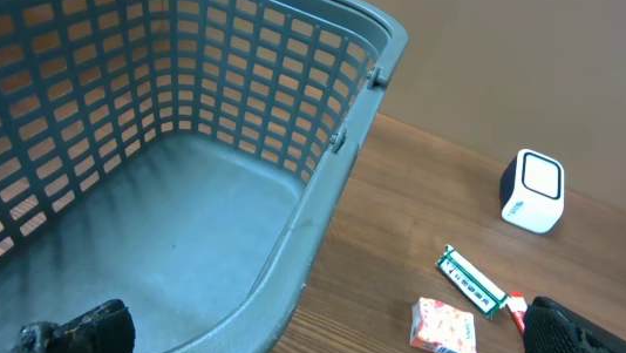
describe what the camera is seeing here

An empty blue-grey plastic basket sits on a wooden surface next to a few small items, including a white boxy object, a green and white packet and a small patterned box, with dark gripper tips at the bottom corners.

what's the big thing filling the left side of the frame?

A blue-grey plastic basket

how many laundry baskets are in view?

Just one

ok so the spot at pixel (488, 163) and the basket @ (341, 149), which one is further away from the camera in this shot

the spot at pixel (488, 163)

